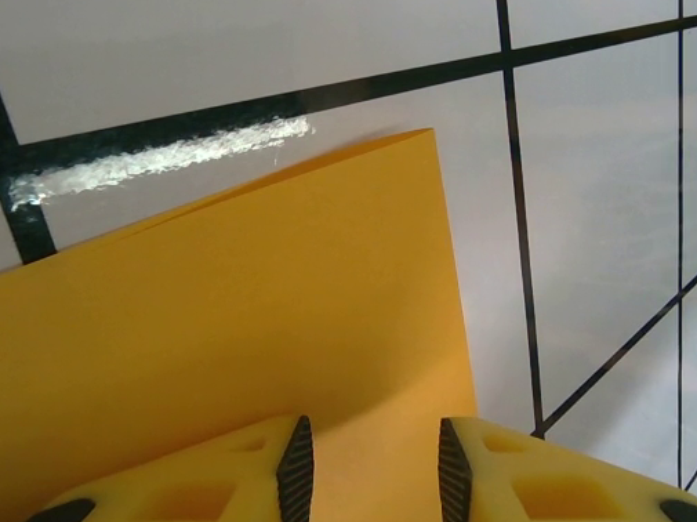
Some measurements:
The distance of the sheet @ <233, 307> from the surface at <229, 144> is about 1 inch.
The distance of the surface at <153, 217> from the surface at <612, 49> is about 5 inches.
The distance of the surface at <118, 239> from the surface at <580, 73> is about 5 inches.
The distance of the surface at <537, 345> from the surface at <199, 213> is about 4 inches.
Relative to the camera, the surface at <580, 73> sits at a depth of 5 inches.
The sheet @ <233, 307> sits 3 inches from the camera.
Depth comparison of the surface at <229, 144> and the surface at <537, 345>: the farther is the surface at <537, 345>.
